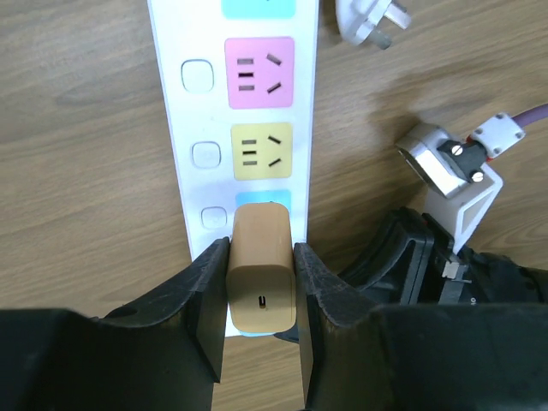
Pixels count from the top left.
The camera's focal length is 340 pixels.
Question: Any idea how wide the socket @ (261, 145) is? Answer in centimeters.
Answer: approx. 3.4 cm

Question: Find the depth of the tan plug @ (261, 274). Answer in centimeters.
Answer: approx. 12.9 cm

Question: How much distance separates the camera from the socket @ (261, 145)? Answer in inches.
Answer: approx. 7.4 in

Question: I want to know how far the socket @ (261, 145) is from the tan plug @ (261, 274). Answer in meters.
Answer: approx. 0.085 m

